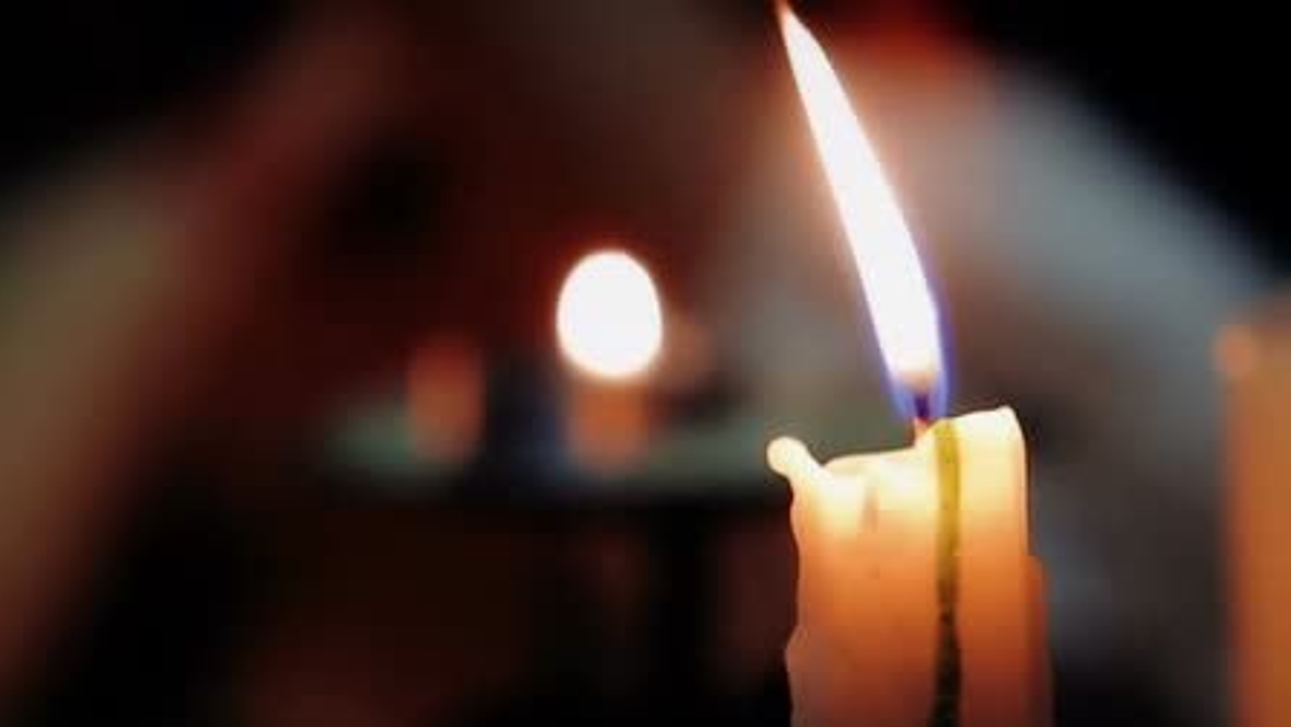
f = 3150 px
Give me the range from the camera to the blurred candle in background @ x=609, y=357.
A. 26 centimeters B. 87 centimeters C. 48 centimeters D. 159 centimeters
B
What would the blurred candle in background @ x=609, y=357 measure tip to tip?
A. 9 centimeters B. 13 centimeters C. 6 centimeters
C
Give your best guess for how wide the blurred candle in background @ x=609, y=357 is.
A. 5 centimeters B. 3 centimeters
B
